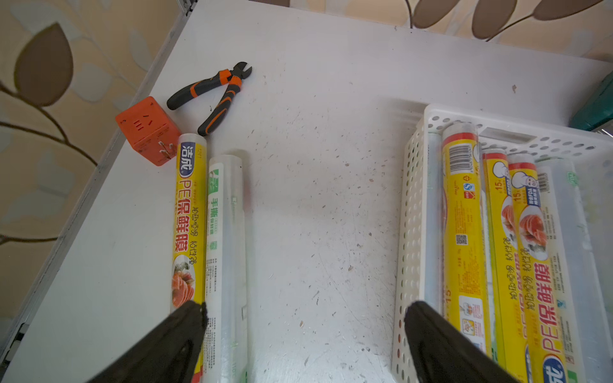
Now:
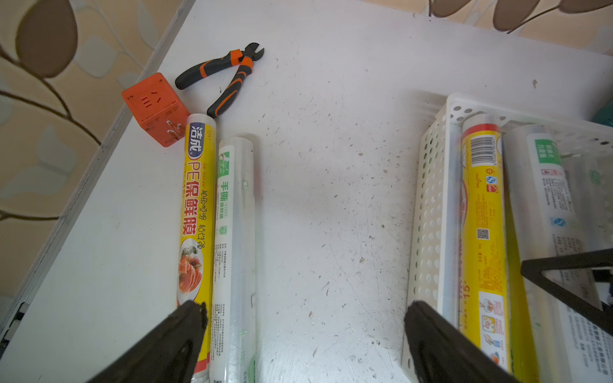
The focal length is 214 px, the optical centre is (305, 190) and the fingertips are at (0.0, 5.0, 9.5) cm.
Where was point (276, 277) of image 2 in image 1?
[267, 288]
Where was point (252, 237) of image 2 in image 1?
[242, 251]
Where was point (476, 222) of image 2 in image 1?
[455, 228]
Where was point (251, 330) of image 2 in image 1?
[242, 342]
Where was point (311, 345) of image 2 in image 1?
[302, 354]
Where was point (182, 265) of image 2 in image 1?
[175, 281]
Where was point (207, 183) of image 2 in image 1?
[198, 200]
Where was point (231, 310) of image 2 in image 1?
[223, 323]
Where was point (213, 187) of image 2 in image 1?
[204, 204]
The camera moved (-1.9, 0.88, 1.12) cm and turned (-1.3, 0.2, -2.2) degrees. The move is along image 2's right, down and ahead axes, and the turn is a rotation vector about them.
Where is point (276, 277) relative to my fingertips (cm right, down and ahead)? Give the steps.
Match in image 1: (267, 288)
Lens distortion: small
Corrected for the turn = (267, 288) rotated by (1.3, -0.2, 2.2) degrees = (263, 281)
Shift in x = 263 - 276 = -13 px
Pixels from centre = 263 - 305 = -42 px
Depth = (focal length × move right - pixels from centre × move ahead) / shift = (214 × (-1.9) - (-42) × 1.12) / (-13) = (-406.6 - (-47.04)) / (-13) = -359.56 / (-13) = 27.7 cm
Right of the camera ≈ -3.8 cm
Down from the camera ≈ 10.5 cm
From the fingertips = (right, down, depth) - fingertips = (-3.8, 10.5, 27.7) - (0.0, 5.0, 9.5) = (-3.8, 5.5, 18.2) cm
Between the fingers? no
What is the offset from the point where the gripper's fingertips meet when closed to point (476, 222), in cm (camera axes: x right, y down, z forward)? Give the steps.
Match in image 1: (455, 228)
Lens distortion: small
Corrected for the turn = (455, 228) rotated by (1.3, -0.2, 2.2) degrees = (452, 229)
Shift in x = 452 - 476 = -24 px
Pixels from centre = 452 - 305 = 147 px
Depth = (focal length × move right - pixels from centre × move ahead) / shift = (214 × (-1.9) - 147 × 1.12) / (-24) = (-406.6 - 164.64) / (-24) = -571.24 / (-24) = 23.8 cm
Right of the camera ≈ 19.0 cm
Down from the camera ≈ 3.4 cm
From the fingertips = (right, down, depth) - fingertips = (19.0, 3.4, 23.8) - (0.0, 5.0, 9.5) = (19.0, -1.6, 14.3) cm
Between the fingers? no
